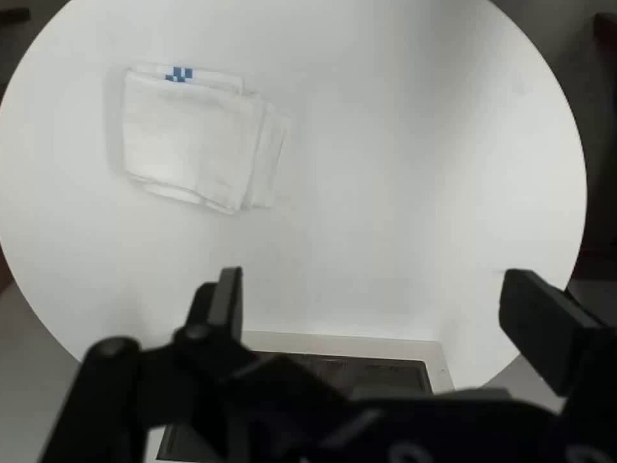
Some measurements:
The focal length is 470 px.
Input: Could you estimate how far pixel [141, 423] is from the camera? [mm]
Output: I'd estimate 102 mm.
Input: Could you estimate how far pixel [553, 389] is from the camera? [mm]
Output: I'd estimate 138 mm.
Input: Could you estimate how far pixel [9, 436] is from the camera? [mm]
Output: I'd estimate 1089 mm.
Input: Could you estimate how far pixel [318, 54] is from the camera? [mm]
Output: I'd estimate 585 mm.
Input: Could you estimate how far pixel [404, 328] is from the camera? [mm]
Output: I'd estimate 827 mm.
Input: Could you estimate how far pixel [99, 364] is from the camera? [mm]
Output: I'd estimate 97 mm.
